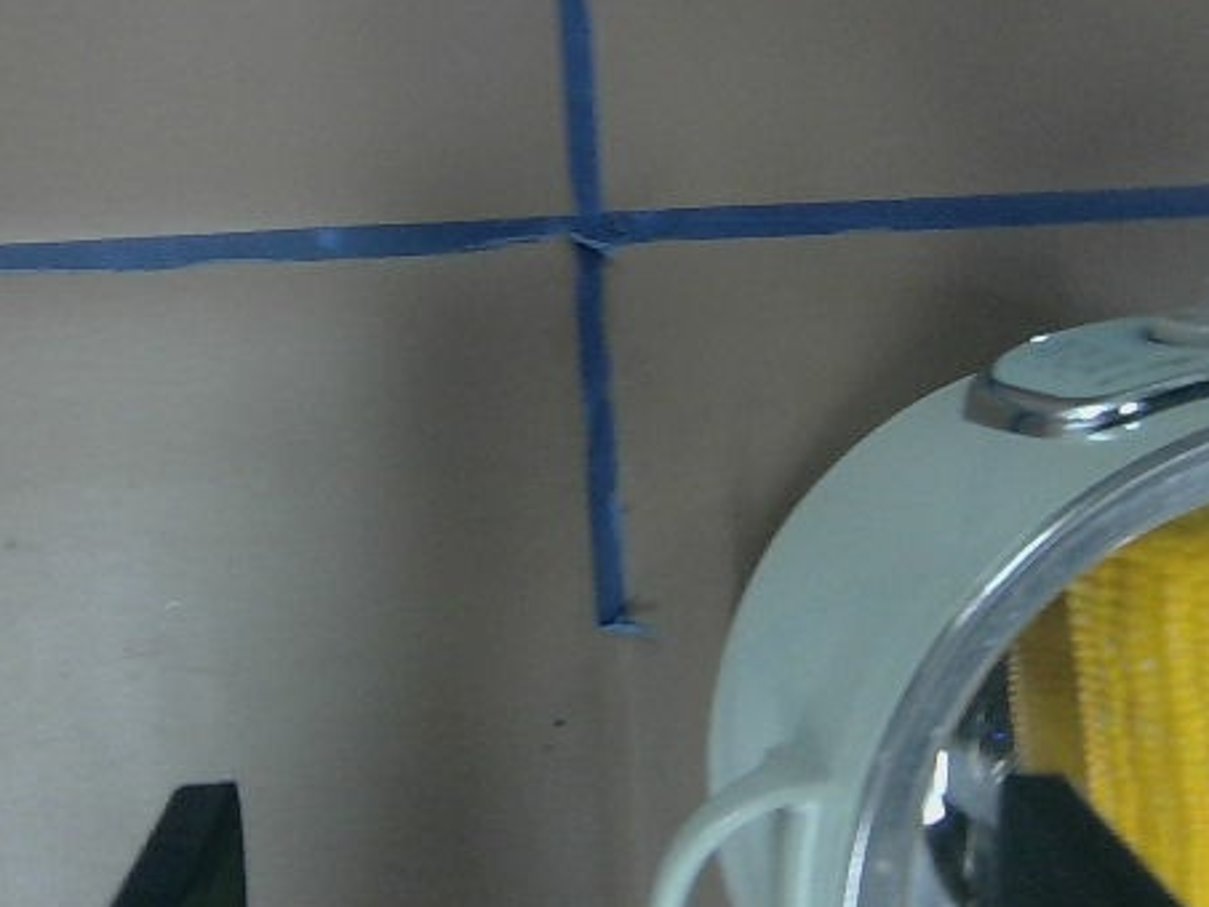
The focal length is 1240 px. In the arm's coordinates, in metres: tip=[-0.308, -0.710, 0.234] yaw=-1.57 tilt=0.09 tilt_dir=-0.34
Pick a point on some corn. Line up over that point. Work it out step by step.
Corn: pixel (1156, 678)
Where the gripper would land: (536, 523)
Error right in the picture ≈ 0.162 m
Error up in the picture ≈ -0.034 m
Picture right, in the arm's axes = (cos(yaw), sin(yaw)) = (cos(-1.57), sin(-1.57)) = (0.001, -1.000)
Picture up, in the arm's axes = (-sin(yaw), cos(yaw)) = (1.000, 0.001)
Move = error right × picture right + error up × picture up = 0.162 × (0.001, -1.000) + (-0.034) × (1.000, 0.001) = (-0.034, -0.162) m
Goal = tip + move = (-0.308, -0.710) + (-0.034, -0.162) = (-0.342, -0.872) m
Distance to move = √((-0.034)² + (-0.162)²) = 0.166 m
Already lined up (within 0.02 m)? 0.166 ≥ 0.02, so no
